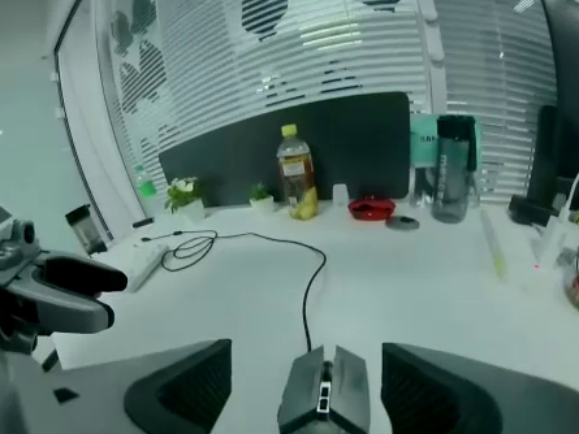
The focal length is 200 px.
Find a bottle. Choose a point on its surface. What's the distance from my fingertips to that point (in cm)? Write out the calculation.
Where the fingertips would meet: at (295, 336), depth: about 10.7 cm
Bottle: at (296, 155), depth: about 36.5 cm
Forward = object depth - fingertip depth = 36.5 - 10.7 = 25.8 cm
Right of the fingertips: about -1.5 cm
Down from the fingertips: about -22.8 cm
Straight-line distance = sqrt(forward^2 + right^2 + down^2) = sqrt(25.8^2 + (-1.5)^2 + (-22.8)^2) = 34.5 cm
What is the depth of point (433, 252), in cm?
27.1
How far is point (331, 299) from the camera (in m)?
0.23
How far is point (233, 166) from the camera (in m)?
0.52
